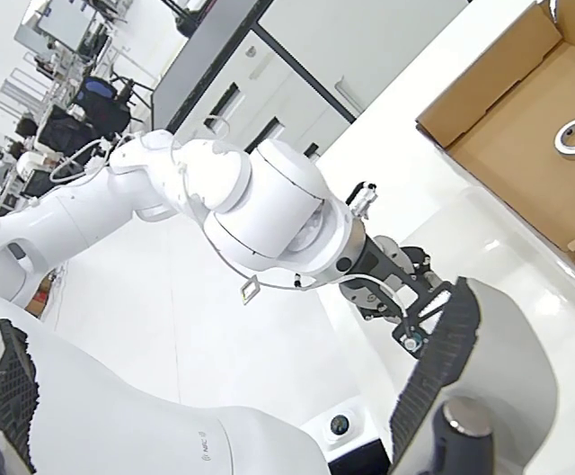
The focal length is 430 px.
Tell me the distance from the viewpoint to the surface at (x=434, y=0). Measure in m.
1.05 meters
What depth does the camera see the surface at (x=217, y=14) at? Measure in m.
1.05 meters
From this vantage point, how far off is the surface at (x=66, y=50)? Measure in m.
4.02 meters
